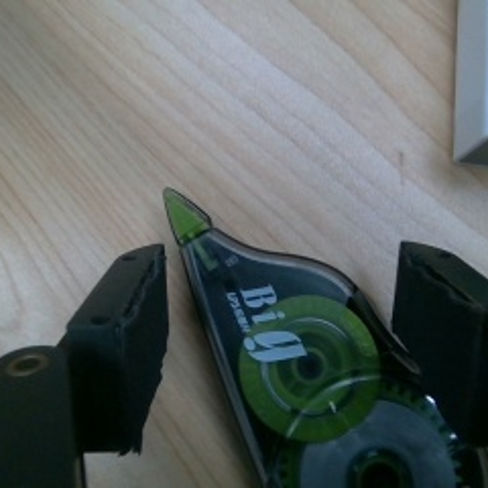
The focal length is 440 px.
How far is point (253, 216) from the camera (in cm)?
11.6
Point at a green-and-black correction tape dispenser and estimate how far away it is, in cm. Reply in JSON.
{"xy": [342, 425], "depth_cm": 8.2}
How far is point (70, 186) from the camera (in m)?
0.117
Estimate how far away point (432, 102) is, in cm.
12.5
